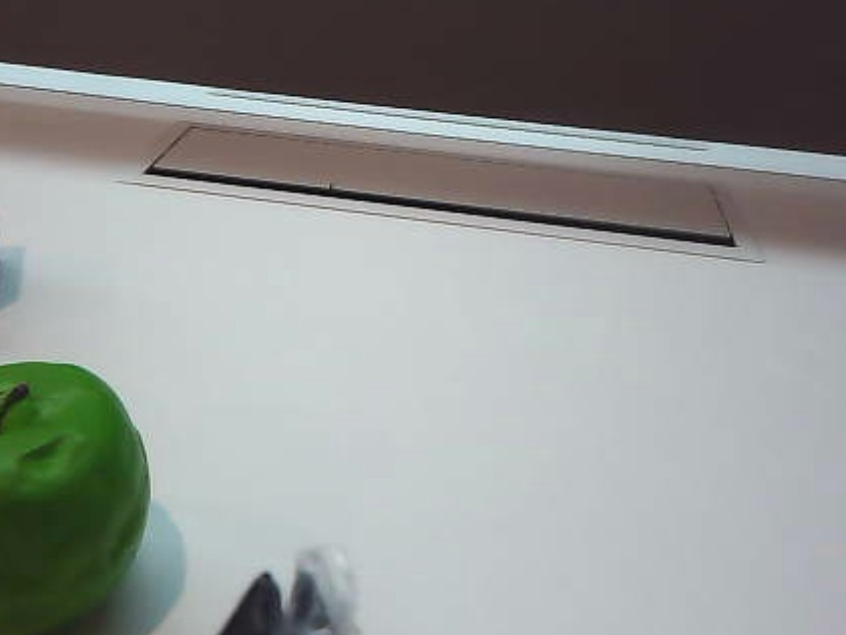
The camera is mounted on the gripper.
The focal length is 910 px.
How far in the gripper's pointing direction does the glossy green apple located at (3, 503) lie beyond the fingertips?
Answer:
0.103 meters
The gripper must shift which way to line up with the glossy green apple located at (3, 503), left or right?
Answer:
left
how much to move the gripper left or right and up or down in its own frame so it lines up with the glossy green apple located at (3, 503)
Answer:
0.090 meters left and 0.103 meters down
